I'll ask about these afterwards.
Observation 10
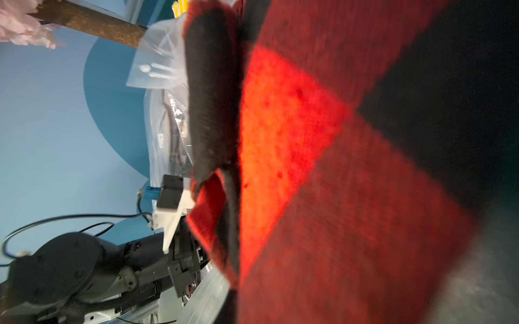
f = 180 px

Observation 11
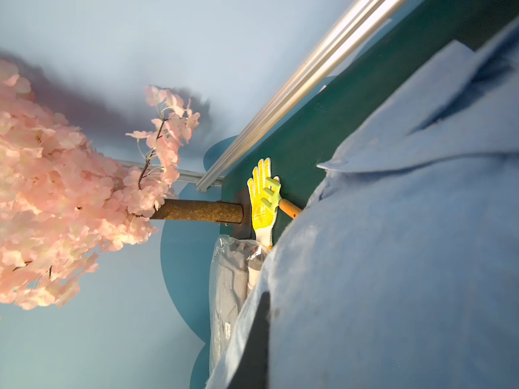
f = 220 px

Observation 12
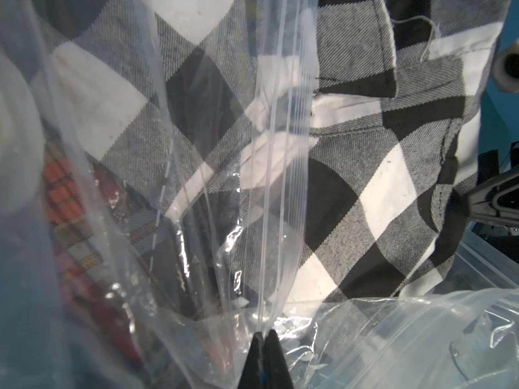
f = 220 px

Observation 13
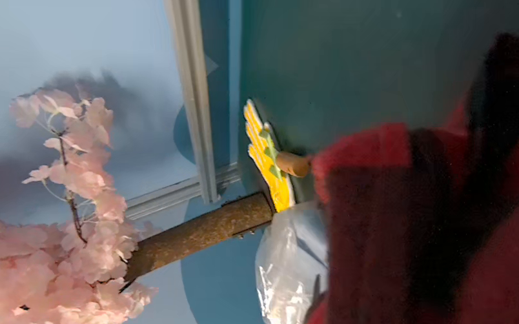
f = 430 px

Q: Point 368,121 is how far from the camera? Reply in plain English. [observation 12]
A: It's roughly 5.1 inches from the lens.
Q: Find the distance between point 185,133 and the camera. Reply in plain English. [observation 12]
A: Maybe 4.4 inches.
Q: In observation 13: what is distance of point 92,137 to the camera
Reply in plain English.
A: Roughly 25.6 inches from the viewpoint.
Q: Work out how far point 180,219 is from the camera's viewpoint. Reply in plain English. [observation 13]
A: I'd estimate 42.8 inches.
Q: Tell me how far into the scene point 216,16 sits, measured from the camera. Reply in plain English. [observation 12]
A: It's roughly 4.1 inches from the lens.
